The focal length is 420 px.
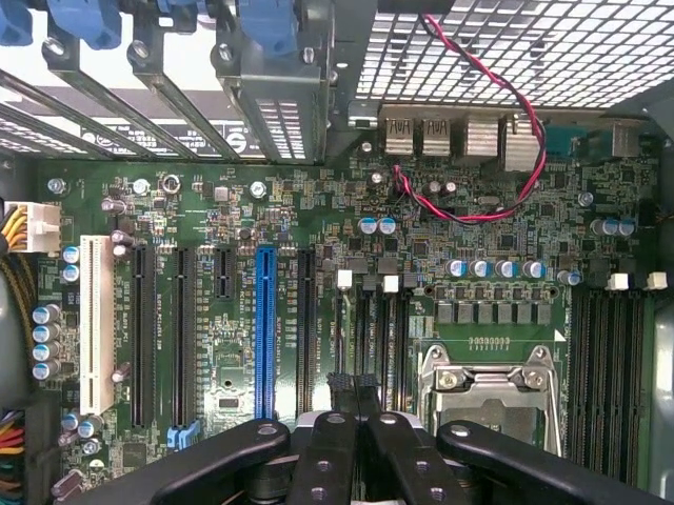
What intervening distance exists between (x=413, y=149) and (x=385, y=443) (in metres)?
0.151

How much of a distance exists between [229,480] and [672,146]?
25.9 centimetres

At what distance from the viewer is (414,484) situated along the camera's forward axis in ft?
0.252

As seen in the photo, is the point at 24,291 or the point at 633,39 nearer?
the point at 633,39

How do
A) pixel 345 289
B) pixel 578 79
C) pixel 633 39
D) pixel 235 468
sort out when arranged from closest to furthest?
pixel 235 468, pixel 633 39, pixel 578 79, pixel 345 289

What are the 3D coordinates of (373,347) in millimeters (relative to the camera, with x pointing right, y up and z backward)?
(19, -47, -215)

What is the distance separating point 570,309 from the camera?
220 mm

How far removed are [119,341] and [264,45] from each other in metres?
0.173

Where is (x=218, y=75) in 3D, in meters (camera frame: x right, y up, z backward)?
(-0.029, 0.046, -0.103)

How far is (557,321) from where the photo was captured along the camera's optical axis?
220mm

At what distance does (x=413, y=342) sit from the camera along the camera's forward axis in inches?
8.53

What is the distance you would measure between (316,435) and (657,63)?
0.160m

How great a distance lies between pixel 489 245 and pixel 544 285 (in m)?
0.037

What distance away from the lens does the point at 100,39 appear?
0.095m

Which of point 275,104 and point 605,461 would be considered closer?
point 275,104

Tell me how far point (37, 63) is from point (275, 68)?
0.062 meters

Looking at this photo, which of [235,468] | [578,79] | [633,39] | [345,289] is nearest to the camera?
[235,468]

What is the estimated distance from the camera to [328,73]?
0.354ft

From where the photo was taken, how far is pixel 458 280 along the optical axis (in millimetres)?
217

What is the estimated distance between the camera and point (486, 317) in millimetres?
212

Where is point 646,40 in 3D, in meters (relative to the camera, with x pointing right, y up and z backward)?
(0.092, 0.065, -0.122)

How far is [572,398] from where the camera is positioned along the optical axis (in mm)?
219

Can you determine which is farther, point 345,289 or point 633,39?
point 345,289
